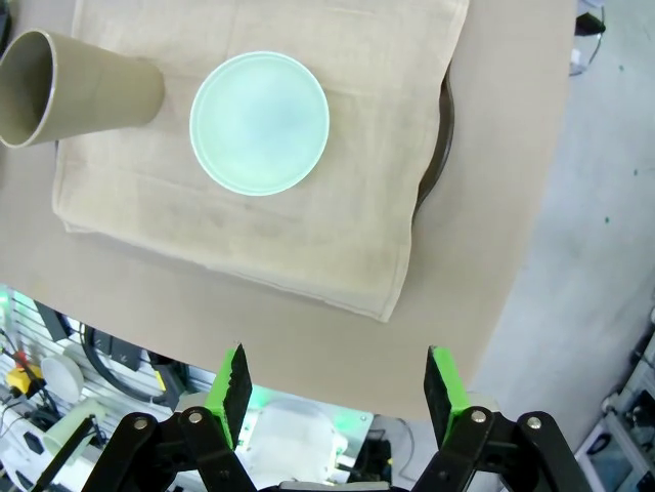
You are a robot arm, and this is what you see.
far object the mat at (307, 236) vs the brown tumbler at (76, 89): the mat
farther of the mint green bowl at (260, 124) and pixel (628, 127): pixel (628, 127)
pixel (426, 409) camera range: 40.8 centimeters
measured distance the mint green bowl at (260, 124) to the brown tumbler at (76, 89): 16.0 centimeters
